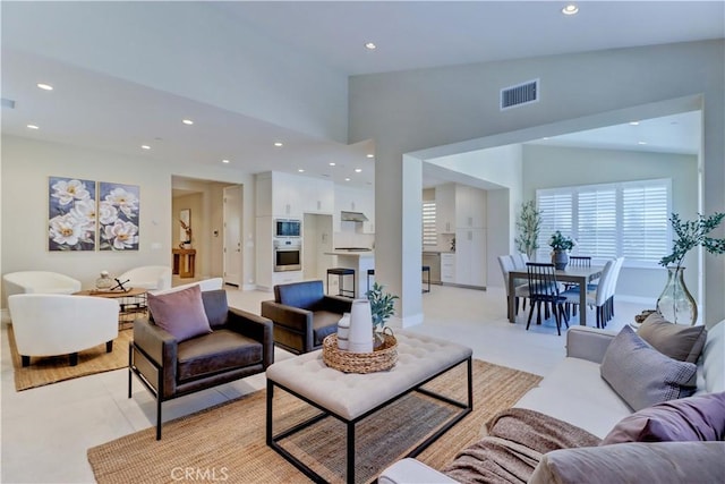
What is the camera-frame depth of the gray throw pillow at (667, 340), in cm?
180.8
